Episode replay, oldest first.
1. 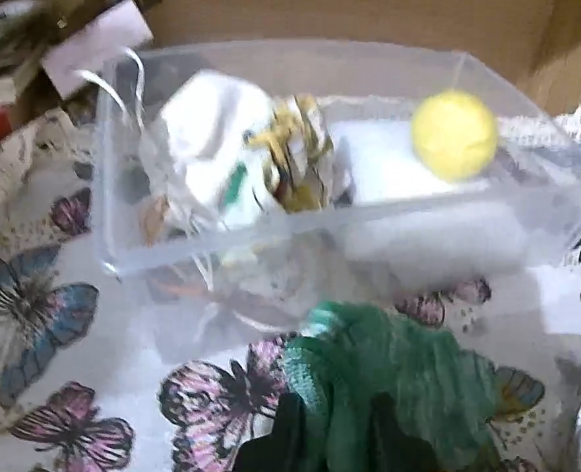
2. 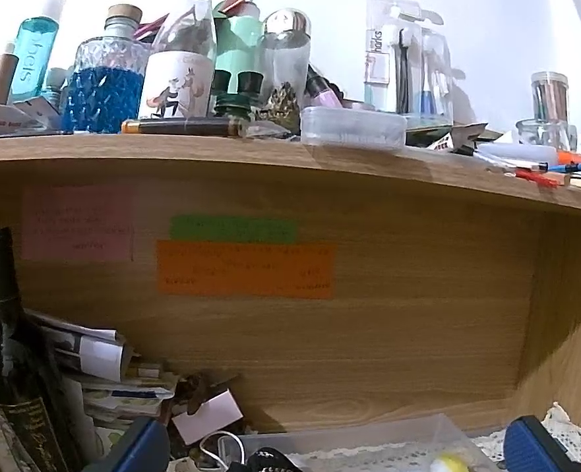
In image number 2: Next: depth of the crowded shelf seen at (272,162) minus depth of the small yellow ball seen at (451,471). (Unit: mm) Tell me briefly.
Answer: Estimated -81 mm.
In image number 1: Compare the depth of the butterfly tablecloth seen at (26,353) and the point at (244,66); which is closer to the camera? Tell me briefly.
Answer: The butterfly tablecloth seen at (26,353), I think.
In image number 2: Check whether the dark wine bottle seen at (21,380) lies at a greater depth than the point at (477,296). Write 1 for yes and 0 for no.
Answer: 0
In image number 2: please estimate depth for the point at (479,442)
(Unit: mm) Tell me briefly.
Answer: Depth: 465 mm.
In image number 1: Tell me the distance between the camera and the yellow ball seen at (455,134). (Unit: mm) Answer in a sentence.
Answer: It's roughly 195 mm from the lens.
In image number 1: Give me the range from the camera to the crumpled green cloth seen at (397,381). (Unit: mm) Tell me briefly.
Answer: Around 123 mm.
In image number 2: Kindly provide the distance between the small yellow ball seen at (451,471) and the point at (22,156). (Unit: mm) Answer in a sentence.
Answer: It's about 451 mm.
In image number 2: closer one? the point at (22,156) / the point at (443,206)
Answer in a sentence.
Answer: It looks like the point at (22,156) is nearer.
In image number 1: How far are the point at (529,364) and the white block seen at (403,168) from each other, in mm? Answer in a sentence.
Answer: I'd say 128 mm.
